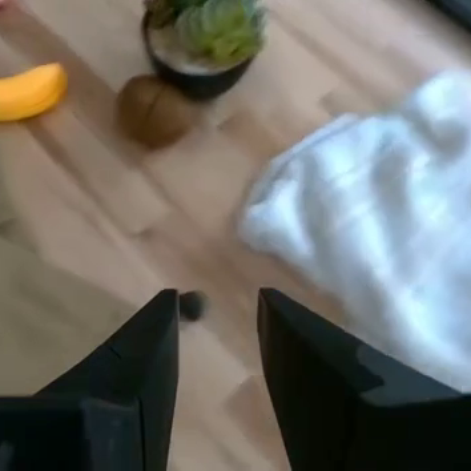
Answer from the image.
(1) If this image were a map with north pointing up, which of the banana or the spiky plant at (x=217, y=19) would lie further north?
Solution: The spiky plant.
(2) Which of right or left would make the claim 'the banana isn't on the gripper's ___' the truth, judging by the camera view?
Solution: Right.
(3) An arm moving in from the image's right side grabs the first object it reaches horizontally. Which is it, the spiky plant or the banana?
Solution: The spiky plant.
